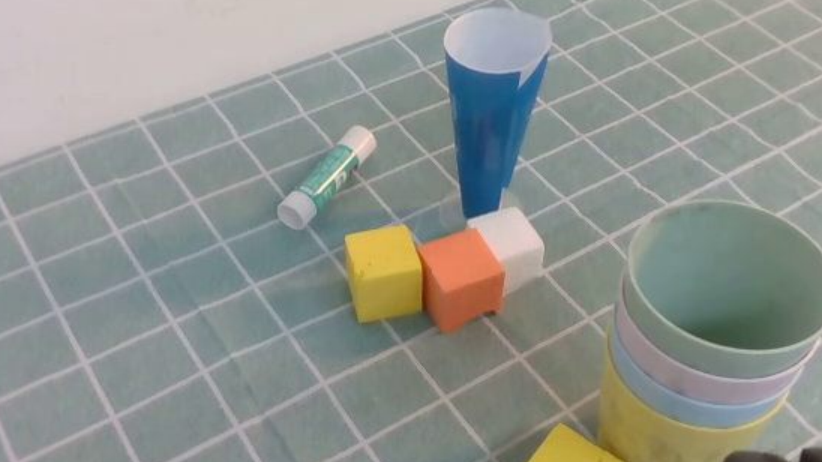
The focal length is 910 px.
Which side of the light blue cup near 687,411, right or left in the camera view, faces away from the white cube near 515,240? right
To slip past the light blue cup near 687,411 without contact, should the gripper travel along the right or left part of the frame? left
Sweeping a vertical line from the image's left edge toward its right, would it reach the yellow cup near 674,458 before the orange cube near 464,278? no
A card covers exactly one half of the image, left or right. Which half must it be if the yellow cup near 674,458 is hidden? right
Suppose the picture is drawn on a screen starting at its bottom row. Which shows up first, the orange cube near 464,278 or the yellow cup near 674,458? the yellow cup
